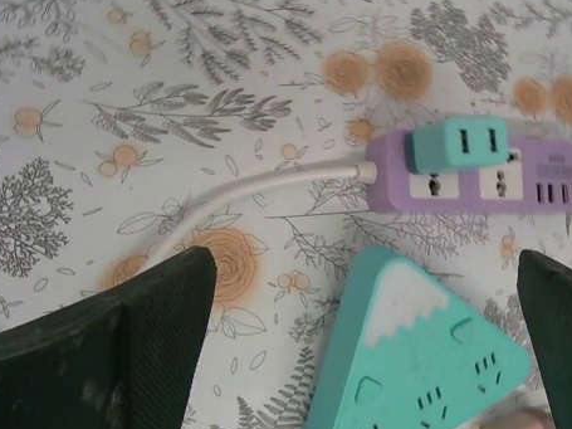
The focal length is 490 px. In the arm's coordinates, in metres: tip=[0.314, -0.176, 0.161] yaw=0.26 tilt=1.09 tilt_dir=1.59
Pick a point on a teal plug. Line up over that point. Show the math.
Teal plug: pixel (460, 144)
Spot straight below the gripper: (262, 267)
Offset right in the picture ≈ 0.083 m
Offset up in the picture ≈ 0.063 m
Picture right, in the arm's axes = (cos(yaw), sin(yaw)) = (cos(0.26), sin(0.26)) = (0.966, 0.257)
Picture up, in the arm's axes = (-sin(yaw), cos(yaw)) = (-0.257, 0.966)
Move = offset right * picture right + offset up * picture up = 0.083 * (0.966, 0.257) + 0.063 * (-0.257, 0.966) = (0.064, 0.082) m
New position = tip + move = (0.314, -0.176) + (0.064, 0.082) = (0.378, -0.094) m
Length of the move = sqrt(0.064^2 + 0.082^2) = 0.104 m
Lined up already (within 0.02 m)? 0.104 >= 0.02, so no
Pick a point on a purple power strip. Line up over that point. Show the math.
Purple power strip: pixel (516, 178)
Spot straight below the gripper: (262, 267)
Offset right in the picture ≈ 0.156 m
Offset up in the picture ≈ 0.059 m
Picture right, in the arm's axes = (cos(yaw), sin(yaw)) = (cos(0.26), sin(0.26)) = (0.966, 0.257)
Picture up, in the arm's axes = (-sin(yaw), cos(yaw)) = (-0.257, 0.966)
Move = offset right * picture right + offset up * picture up = 0.156 * (0.966, 0.257) + 0.059 * (-0.257, 0.966) = (0.136, 0.097) m
New position = tip + move = (0.314, -0.176) + (0.136, 0.097) = (0.450, -0.079) m
Length of the move = sqrt(0.136^2 + 0.097^2) = 0.167 m
Lined up already (within 0.02 m)? 0.167 >= 0.02, so no
